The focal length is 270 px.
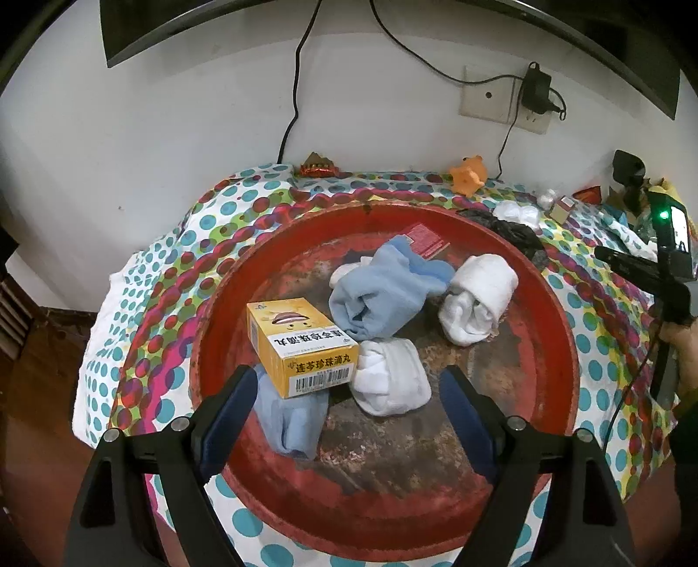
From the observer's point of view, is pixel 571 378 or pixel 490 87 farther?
pixel 490 87

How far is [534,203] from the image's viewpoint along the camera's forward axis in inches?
14.33

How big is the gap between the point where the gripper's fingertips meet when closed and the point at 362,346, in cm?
4.8

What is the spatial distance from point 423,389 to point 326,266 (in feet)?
0.54

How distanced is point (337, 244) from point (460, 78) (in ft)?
1.05

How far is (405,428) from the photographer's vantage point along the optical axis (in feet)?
0.59

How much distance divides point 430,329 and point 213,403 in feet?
0.64

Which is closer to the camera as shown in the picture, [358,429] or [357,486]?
[357,486]

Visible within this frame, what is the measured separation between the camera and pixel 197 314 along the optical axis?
253 mm

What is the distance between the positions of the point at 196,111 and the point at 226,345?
1.296 ft

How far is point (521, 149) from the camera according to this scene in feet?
1.14

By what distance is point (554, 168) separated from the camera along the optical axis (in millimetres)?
359

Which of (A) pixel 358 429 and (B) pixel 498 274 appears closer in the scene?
(A) pixel 358 429

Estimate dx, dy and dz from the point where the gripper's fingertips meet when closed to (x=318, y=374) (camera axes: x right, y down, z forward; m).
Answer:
(-0.017, 0.012, 0.024)

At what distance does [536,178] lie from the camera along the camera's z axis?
0.39 m

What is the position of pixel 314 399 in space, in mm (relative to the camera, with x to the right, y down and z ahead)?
(-21, 67, 163)

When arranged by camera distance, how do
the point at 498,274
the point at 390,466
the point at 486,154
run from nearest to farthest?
1. the point at 390,466
2. the point at 498,274
3. the point at 486,154

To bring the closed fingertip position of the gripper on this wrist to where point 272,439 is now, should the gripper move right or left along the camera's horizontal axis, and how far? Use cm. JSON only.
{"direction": "left", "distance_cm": 4.6}

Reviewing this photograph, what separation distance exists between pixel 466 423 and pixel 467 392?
0.01m

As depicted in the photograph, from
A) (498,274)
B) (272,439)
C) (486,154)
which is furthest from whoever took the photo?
(486,154)

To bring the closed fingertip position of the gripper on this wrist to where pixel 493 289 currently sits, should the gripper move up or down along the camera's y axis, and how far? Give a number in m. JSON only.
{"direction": "up", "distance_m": 0.040}

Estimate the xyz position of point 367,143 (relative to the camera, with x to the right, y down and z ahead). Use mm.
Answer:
(31, -245, 383)

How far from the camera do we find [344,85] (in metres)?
0.31

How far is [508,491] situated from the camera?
0.140ft

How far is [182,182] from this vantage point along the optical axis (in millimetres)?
429

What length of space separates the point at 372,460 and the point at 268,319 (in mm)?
127

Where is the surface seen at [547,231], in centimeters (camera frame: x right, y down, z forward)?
(30.5, -9.9, 32.0)
